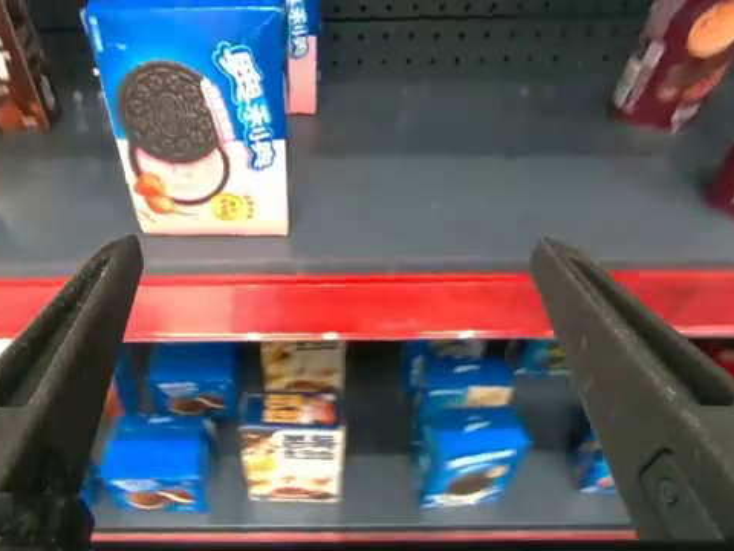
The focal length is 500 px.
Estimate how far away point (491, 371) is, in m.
0.583
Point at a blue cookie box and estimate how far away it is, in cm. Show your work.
Position in the image: (155, 456)
Opposite edges: (103, 461), (208, 466)
Size in the image = √((208 - 103)² + (466 - 461)²) = 105 px
Actual size ≈ 11.8 cm
Distance = focal length · actual size / size in the image = 500 · 11.8 / 105 = 56.2 cm
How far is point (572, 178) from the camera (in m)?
0.368
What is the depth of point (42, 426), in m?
0.075
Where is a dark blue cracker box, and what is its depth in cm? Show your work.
Position in the image: (474, 438)
Opposite edges: (417, 460), (522, 454)
Size in the image = √((522 - 417)² + (460 - 454)²) = 105 px
Actual size ≈ 11.3 cm
Distance = focal length · actual size / size in the image = 500 · 11.3 / 105 = 53.8 cm
